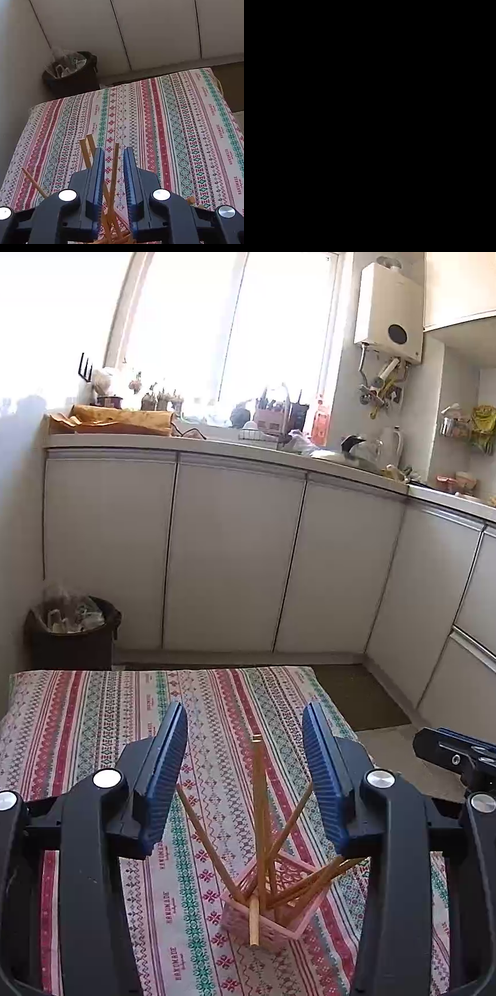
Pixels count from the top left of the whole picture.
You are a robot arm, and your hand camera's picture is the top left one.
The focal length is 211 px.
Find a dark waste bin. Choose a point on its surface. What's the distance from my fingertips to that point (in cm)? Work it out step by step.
Where the fingertips would meet: at (115, 161), depth: about 12.9 cm
Dark waste bin: at (73, 77), depth: about 93.4 cm
Ahead = object depth - fingertip depth = 93.4 - 12.9 = 80.5 cm
Right of the fingertips: about -18.4 cm
Down from the fingertips: about -15.2 cm
Distance = sqrt(ahead^2 + right^2 + down^2) = sqrt(80.5^2 + (-18.4)^2 + (-15.2)^2) = 84.0 cm
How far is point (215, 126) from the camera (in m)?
0.454
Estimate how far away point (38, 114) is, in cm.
68.4
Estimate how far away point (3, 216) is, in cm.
6.3
